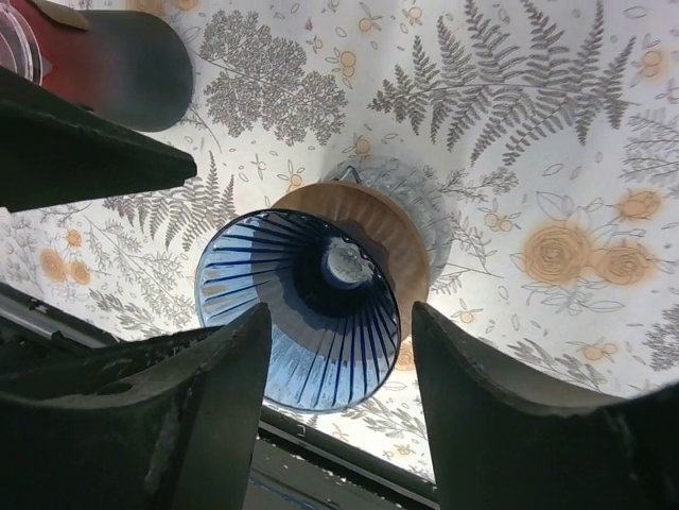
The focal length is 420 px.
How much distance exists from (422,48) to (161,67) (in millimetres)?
190

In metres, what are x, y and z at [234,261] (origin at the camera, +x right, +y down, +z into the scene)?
(-0.050, 0.001, 0.193)

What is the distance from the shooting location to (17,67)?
21.4 centimetres

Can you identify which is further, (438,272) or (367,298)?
(438,272)

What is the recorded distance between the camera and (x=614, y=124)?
0.248 metres

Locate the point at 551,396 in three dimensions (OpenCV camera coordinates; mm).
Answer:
(33, 22, 65)

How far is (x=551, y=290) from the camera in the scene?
0.290 m

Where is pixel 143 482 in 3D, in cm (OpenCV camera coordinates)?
(-2.9, 3.3, 6.0)

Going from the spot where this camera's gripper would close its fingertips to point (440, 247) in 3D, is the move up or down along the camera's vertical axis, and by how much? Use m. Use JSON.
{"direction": "up", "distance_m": 0.029}

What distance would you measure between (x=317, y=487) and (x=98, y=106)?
0.395 meters

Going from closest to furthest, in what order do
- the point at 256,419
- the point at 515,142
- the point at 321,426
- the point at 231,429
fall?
1. the point at 231,429
2. the point at 256,419
3. the point at 515,142
4. the point at 321,426

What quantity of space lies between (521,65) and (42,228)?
1.604 ft

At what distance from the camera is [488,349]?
9.8 centimetres

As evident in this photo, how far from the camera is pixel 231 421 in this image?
9.7 centimetres

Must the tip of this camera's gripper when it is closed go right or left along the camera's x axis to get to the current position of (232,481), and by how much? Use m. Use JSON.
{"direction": "left", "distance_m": 0.024}

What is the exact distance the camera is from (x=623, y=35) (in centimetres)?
23.4

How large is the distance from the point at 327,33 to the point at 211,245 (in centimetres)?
19.3

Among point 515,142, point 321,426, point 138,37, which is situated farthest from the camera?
point 321,426

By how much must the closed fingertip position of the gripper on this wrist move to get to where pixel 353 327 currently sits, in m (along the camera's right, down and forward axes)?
(0.007, 0.016, 0.070)

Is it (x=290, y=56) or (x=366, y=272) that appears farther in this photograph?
(x=290, y=56)

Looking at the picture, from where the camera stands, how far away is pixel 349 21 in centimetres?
28.1

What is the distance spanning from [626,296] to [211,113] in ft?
1.099

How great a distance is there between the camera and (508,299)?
301 millimetres

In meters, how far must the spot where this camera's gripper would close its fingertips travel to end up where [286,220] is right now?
0.059

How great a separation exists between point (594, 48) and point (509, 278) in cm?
15.1

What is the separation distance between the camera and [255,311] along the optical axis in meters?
0.131
